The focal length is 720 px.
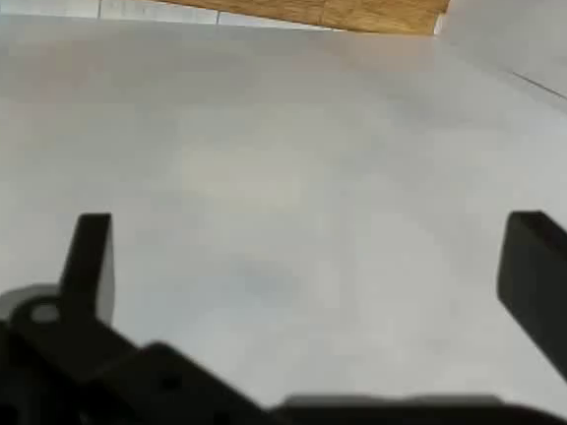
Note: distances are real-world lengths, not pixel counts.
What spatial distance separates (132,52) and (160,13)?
0.903 feet

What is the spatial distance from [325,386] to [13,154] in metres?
0.345

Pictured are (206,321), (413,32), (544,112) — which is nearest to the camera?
(206,321)

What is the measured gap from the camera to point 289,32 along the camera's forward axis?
1.227 metres

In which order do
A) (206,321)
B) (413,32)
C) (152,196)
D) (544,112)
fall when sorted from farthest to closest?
(413,32)
(544,112)
(152,196)
(206,321)

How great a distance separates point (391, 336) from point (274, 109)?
41.9cm

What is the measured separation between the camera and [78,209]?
1.604 ft

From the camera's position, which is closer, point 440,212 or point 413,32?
point 440,212

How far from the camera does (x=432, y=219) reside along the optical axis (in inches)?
21.92

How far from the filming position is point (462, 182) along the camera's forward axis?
25.26 inches

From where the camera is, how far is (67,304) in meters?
0.118

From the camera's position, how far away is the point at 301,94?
0.840 meters

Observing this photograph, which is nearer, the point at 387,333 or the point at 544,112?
the point at 387,333

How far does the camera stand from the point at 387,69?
1.027 meters

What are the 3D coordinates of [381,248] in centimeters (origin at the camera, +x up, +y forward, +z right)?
(-2.3, 49.9, 6.3)

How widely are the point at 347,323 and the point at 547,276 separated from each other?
260 millimetres

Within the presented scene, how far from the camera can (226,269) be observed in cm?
44.1

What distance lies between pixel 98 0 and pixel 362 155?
69.8 cm

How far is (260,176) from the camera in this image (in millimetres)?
590

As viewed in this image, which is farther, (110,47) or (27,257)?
(110,47)

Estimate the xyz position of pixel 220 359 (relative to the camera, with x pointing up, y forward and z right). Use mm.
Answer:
(-72, 358, -32)

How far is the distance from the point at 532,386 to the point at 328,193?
234mm

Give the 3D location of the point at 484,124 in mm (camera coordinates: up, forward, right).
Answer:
(96, 815, 212)
